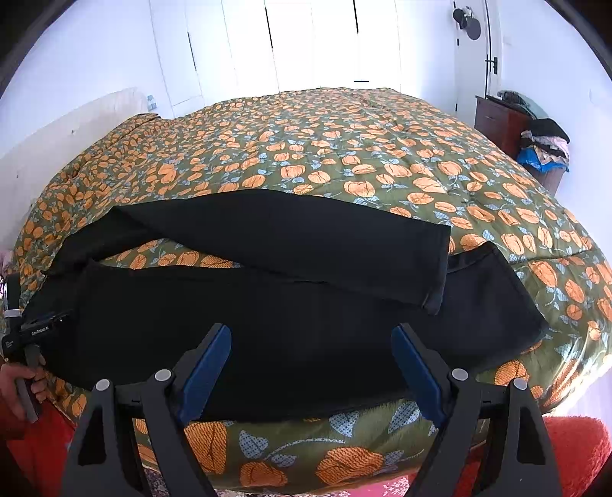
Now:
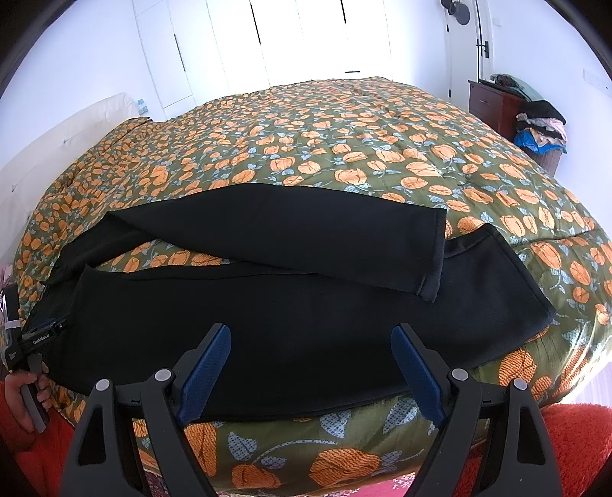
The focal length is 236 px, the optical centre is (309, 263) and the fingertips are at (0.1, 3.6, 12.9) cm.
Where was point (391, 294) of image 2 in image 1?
[395, 306]
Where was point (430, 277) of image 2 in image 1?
[434, 291]
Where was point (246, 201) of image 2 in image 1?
[257, 207]
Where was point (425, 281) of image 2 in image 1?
[429, 294]
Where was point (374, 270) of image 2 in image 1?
[381, 281]
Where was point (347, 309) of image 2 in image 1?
[355, 318]
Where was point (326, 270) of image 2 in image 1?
[335, 279]
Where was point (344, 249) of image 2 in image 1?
[353, 260]
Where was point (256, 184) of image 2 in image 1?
[267, 190]
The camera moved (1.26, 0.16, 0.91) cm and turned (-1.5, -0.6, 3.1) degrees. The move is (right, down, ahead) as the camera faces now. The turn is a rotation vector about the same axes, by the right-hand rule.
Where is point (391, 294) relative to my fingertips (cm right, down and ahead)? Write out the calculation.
Same point in image 1: (395, 306)
Lens distortion: small
Corrected for the turn = (395, 306) rotated by (1.5, 0.6, -3.1) degrees = (399, 295)
Shift in x = 399 − 391 = 8 px, too small to triangulate
Depth by eye ≈ 17.3 cm
Right of the camera ≈ 6.3 cm
Down from the camera ≈ 2.4 cm
From the fingertips = (right, down, depth) − fingertips = (6.3, 2.4, 17.3) − (0.1, 3.6, 12.9) = (6.2, -1.2, 4.4) cm
Between the fingers? no
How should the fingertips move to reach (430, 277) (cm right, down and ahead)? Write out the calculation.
Same point in image 1: (434, 291)
Lens distortion: too large to triangulate
Depth by eye ≈ 17.3 cm
Right of the camera ≈ 9.9 cm
Down from the camera ≈ 1.1 cm
From the fingertips = (right, down, depth) − fingertips = (9.9, 1.1, 17.3) − (0.1, 3.6, 12.9) = (9.8, -2.5, 4.4) cm
Between the fingers? no
